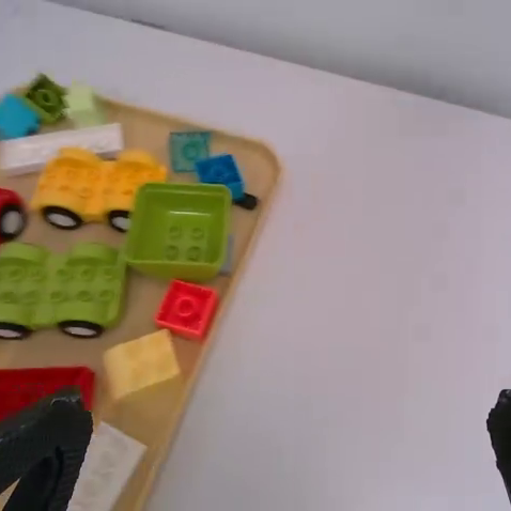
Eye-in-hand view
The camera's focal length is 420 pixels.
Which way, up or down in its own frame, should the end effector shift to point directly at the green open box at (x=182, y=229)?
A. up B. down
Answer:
B.
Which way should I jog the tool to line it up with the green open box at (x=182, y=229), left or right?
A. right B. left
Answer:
B.
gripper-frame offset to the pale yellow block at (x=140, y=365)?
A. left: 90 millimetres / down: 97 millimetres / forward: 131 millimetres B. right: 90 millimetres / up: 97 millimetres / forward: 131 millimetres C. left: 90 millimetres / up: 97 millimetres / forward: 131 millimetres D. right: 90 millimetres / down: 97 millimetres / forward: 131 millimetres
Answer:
A.
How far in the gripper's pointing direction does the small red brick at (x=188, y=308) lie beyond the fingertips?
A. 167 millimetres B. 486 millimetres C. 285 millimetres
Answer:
A.
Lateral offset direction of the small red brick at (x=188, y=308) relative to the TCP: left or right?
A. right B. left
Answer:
B.
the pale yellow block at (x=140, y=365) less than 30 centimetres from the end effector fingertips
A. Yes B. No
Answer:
A.
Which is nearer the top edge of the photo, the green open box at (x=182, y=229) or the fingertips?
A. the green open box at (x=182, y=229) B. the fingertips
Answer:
A.
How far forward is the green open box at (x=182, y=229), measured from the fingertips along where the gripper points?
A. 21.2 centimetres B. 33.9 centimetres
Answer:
A.
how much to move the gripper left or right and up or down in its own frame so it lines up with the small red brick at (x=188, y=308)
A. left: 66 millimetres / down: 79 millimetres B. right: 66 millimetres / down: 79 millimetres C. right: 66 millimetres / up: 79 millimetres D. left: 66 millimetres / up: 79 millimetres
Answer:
A.
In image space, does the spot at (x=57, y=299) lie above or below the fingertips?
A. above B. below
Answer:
A.
